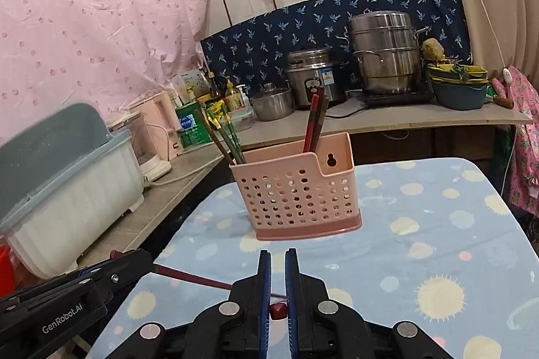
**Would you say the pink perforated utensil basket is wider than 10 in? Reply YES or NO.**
NO

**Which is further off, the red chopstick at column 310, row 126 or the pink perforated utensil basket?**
That's the pink perforated utensil basket.

